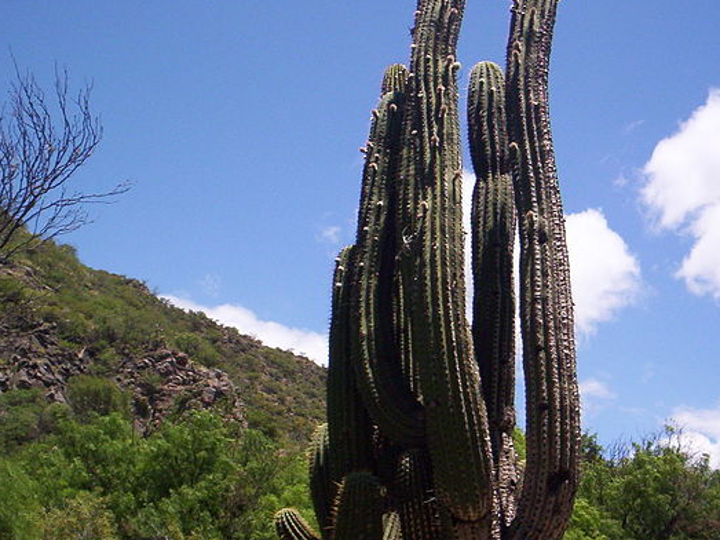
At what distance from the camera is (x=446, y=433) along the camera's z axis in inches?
292

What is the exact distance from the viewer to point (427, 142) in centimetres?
879

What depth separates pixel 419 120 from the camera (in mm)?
9039

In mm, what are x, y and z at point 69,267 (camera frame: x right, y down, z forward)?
(-17638, -148, 56404)

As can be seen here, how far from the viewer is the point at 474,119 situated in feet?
30.5

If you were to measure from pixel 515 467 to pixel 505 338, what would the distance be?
3.91 feet

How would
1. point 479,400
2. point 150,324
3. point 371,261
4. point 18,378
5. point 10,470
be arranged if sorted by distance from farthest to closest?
point 150,324, point 18,378, point 10,470, point 371,261, point 479,400

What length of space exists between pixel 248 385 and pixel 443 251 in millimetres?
43192

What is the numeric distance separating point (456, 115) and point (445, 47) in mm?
865

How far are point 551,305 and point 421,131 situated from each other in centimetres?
220

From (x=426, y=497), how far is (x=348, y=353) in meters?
1.59

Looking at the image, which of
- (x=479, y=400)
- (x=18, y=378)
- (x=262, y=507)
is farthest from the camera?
(x=18, y=378)

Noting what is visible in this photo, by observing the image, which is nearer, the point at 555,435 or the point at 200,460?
the point at 555,435

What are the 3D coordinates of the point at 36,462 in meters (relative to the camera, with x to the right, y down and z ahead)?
(-7.68, 4.56, 22.25)

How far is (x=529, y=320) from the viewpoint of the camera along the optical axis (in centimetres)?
791

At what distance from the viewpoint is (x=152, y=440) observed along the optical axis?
2121cm

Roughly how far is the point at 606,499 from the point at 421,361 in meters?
14.7

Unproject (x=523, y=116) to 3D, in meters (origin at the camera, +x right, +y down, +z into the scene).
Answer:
(1.64, -1.53, 9.00)

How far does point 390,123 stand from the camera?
9846 mm

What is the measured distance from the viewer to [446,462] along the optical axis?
7.43 meters

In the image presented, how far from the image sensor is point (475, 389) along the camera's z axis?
752 centimetres

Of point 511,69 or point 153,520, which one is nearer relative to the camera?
point 511,69
